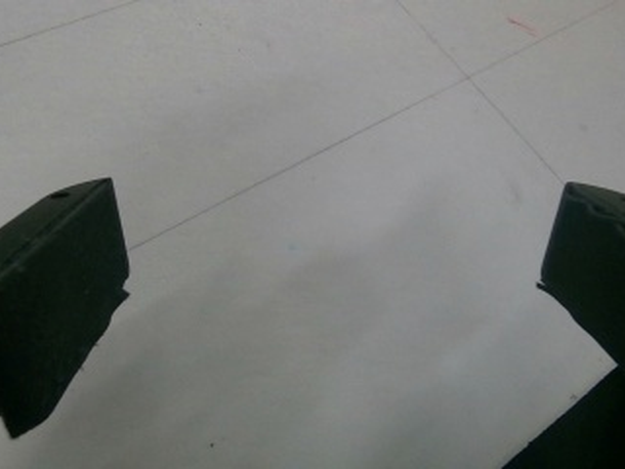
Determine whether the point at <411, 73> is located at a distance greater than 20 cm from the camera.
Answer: no
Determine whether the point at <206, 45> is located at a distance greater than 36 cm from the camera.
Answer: no
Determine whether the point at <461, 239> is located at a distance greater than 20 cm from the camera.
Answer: no
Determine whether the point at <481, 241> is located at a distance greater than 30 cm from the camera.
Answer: no
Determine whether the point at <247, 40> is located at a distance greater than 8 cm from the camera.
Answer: yes
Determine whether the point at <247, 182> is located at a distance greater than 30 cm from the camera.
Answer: no
